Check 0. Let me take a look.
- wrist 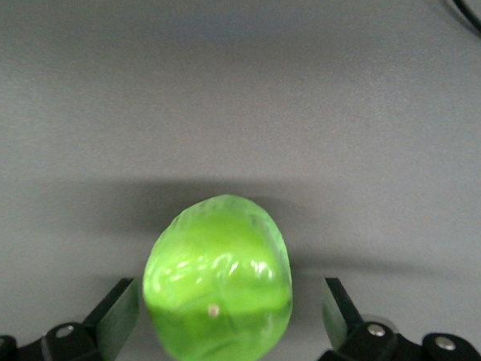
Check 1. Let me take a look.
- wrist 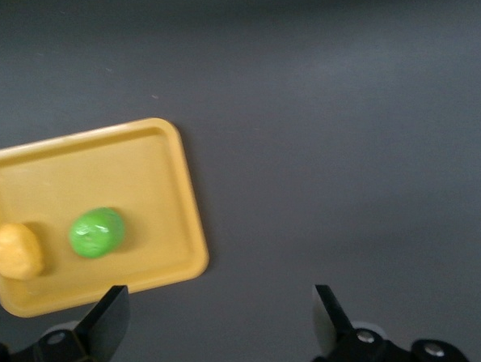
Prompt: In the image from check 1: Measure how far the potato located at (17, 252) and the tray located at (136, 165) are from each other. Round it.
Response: 22 centimeters

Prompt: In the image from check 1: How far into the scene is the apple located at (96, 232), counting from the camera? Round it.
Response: 46 centimeters

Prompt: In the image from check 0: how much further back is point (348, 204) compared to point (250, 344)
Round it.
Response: 6 centimeters

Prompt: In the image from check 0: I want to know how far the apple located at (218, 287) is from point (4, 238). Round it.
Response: 15 centimeters

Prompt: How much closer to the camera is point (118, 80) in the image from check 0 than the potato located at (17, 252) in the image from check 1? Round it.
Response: 29 centimeters

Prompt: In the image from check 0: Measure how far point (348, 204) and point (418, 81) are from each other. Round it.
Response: 8 centimeters

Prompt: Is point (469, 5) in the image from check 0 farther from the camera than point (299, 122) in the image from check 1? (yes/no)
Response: no

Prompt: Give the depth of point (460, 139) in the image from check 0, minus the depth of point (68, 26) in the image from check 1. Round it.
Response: -32 centimeters

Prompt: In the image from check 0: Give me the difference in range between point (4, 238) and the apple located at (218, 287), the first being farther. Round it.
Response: 7 centimeters

